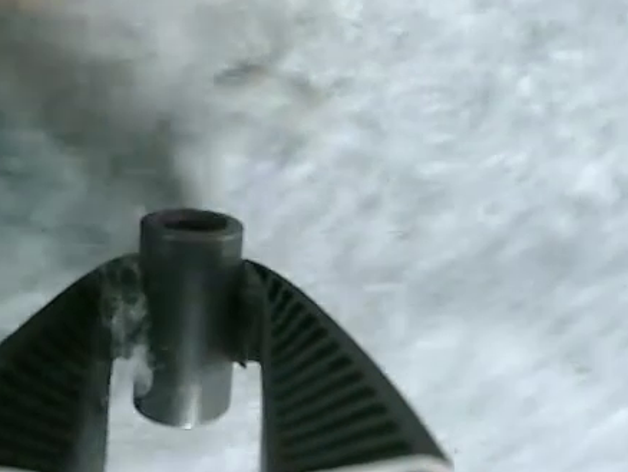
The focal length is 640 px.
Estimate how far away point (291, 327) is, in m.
0.11
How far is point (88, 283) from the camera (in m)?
0.11
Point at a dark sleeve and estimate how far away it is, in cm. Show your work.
Location: (189, 349)
Endpoints: (187, 428), (195, 210)
Size in pixels = √((195 - 187)² + (428 - 210)²) = 218 px
Physical size ≈ 3.9 cm
Depth = focal length × physical size / size in pixels = 640 × 3.9 / 218 = 11.4 cm
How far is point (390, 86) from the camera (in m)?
0.15
